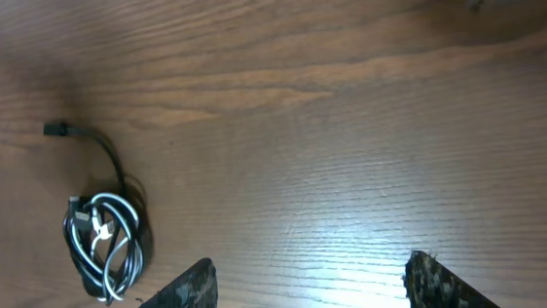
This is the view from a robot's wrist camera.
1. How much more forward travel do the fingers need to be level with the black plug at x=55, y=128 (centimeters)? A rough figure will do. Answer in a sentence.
That'd be 26 cm.
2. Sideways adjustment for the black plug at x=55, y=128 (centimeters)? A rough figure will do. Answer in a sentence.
I'd say 27 cm to the left.
